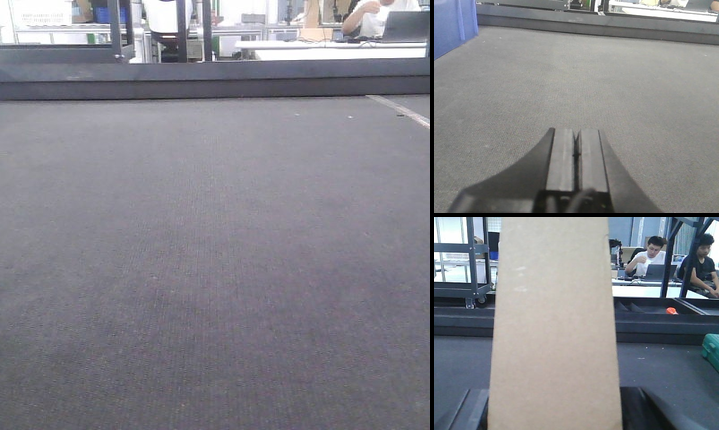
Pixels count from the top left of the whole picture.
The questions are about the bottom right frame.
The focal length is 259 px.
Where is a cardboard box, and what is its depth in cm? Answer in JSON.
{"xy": [554, 348], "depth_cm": 9.4}
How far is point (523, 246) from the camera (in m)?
0.100
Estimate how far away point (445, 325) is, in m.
1.011
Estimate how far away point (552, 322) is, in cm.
9.5
